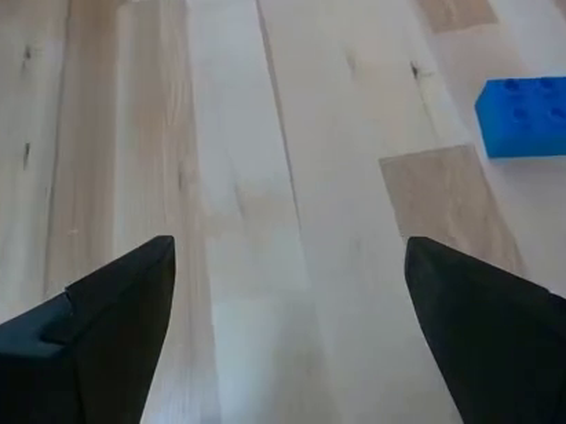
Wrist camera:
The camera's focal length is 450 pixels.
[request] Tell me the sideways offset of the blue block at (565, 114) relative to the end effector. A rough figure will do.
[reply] right: 13 cm
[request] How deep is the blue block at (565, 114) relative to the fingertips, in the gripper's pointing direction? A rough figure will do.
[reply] 10 cm
